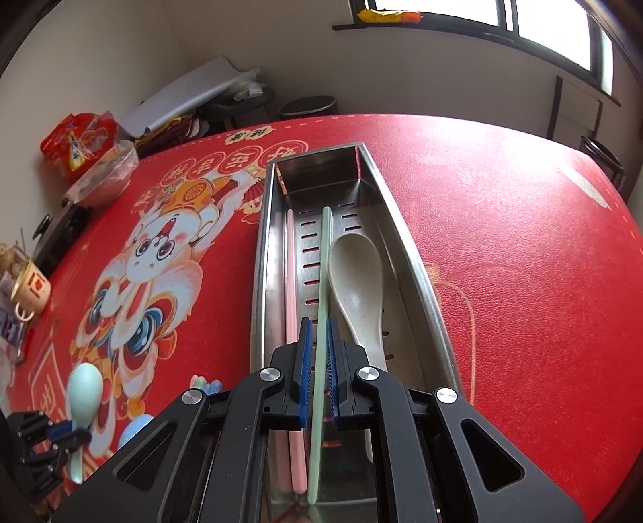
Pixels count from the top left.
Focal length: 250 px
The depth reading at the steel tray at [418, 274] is 12.5 cm.
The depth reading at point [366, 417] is 6.5 cm.
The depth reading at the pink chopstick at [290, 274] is 18.9 cm.
